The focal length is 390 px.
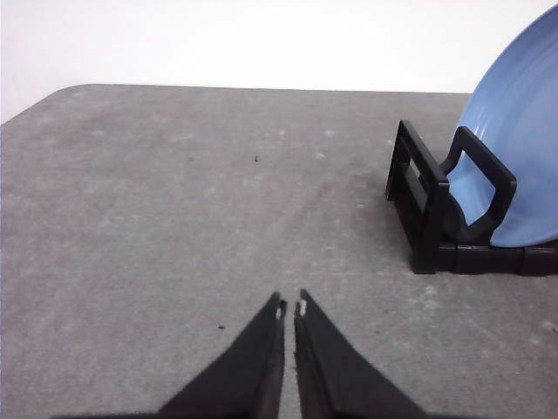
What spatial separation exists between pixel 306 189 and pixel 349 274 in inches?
5.21

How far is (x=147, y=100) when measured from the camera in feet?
2.12

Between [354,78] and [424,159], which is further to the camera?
[354,78]

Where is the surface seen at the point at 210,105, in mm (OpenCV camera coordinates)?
(-128, -166, 635)

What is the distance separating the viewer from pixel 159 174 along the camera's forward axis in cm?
43.4

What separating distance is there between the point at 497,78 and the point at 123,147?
16.52 inches

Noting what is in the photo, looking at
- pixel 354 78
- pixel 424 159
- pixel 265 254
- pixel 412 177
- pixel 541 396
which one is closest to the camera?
pixel 541 396

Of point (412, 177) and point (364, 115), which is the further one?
point (364, 115)

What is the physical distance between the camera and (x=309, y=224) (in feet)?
1.18

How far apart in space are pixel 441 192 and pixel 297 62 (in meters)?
0.49

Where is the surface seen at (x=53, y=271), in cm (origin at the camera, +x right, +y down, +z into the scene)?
(-17.9, 4.7, 30.1)

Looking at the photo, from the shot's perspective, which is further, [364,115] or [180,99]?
[180,99]

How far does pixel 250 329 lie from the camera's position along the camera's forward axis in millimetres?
100

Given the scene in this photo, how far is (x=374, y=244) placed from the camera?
338 millimetres

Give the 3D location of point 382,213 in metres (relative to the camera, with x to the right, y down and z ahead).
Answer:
(0.088, 0.004, 0.379)

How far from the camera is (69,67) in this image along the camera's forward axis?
696 mm

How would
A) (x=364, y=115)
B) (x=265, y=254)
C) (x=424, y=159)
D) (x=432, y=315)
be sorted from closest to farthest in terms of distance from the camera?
(x=432, y=315)
(x=424, y=159)
(x=265, y=254)
(x=364, y=115)

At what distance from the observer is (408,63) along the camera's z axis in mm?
687

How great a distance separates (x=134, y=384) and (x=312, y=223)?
196mm

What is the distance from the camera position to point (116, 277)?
297 millimetres

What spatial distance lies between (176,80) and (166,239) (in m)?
0.46

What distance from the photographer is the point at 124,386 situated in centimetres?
22.3
